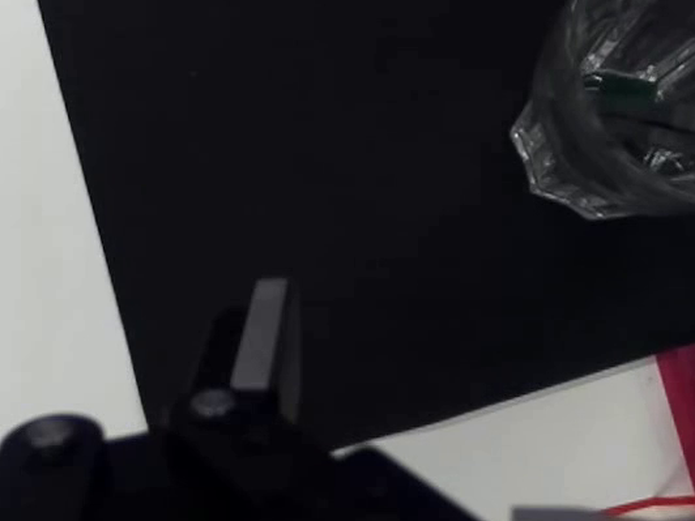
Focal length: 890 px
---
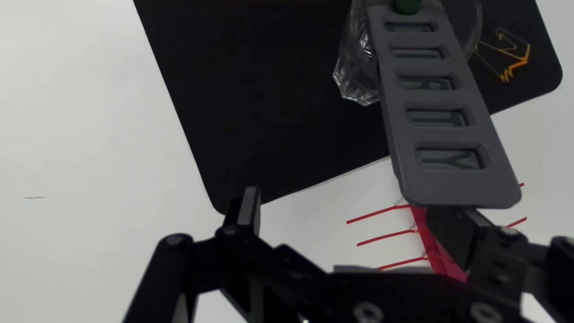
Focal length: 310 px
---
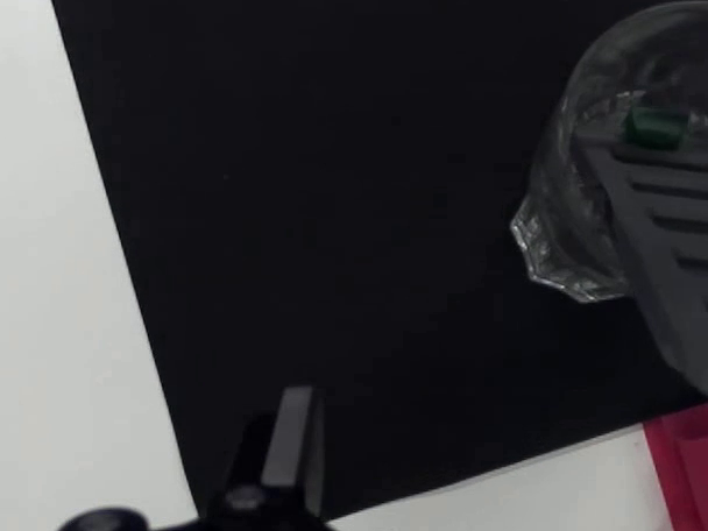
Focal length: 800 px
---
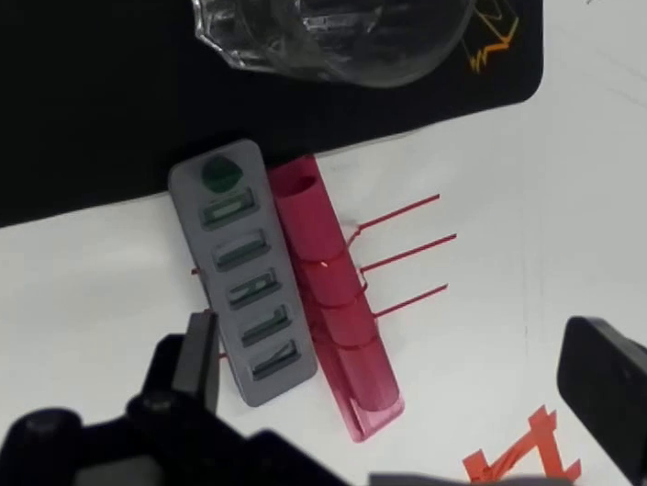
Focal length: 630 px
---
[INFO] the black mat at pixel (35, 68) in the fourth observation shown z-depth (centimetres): 27.0
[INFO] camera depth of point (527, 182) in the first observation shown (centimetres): 33.3
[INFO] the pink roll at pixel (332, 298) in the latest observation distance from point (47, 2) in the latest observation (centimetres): 20.3
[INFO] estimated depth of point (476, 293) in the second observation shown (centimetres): 7.7
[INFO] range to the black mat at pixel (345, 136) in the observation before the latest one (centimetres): 34.3
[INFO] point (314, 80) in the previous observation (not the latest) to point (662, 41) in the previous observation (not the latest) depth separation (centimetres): 12.6
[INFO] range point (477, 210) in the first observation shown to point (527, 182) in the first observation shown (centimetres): 2.2
